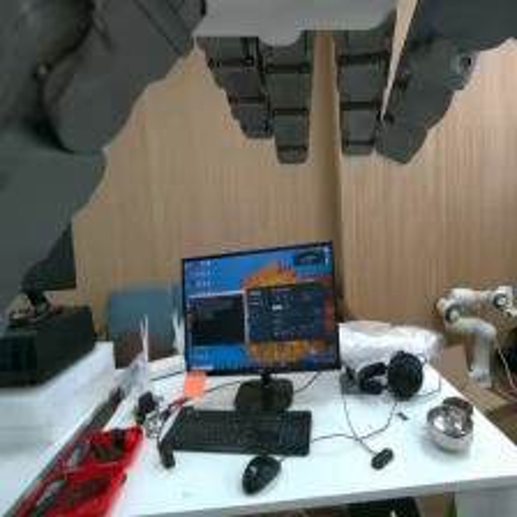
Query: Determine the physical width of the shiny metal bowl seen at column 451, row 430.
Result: Around 10.5 centimeters.
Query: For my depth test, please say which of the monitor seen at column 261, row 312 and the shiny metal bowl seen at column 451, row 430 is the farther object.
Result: The monitor.
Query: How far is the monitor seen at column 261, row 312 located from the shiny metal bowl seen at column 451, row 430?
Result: Around 60.0 centimeters.
